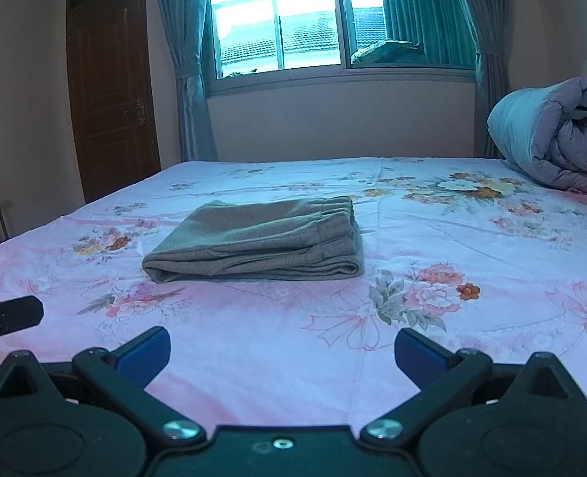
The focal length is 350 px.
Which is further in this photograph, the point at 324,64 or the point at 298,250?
the point at 324,64

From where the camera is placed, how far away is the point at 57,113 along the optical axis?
2008 millimetres

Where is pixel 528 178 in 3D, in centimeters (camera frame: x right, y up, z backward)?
(75.1, 19.7, -91.2)

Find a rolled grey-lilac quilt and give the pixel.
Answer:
[571, 138]

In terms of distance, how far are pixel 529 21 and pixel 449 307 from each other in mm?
1995

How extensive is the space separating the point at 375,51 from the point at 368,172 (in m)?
1.231

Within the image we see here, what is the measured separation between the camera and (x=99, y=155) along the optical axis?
7.105 feet

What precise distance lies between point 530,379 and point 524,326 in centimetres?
27.5

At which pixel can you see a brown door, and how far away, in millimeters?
(112,87), 1965 millimeters

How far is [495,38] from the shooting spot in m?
1.353

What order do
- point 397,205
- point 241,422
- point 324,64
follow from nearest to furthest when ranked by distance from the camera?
point 241,422 < point 397,205 < point 324,64

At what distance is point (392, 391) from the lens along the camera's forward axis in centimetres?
23.7

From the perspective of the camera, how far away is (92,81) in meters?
1.980

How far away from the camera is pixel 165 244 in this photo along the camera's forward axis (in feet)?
1.643

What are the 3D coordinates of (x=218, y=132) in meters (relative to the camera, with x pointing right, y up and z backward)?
(-0.438, 0.624, -1.933)

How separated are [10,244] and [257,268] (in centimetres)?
70.6

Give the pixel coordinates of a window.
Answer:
(293, 9)

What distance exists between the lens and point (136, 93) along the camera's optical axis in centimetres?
193.9

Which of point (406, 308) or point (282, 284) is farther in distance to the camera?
point (282, 284)

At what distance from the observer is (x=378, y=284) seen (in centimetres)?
39.3
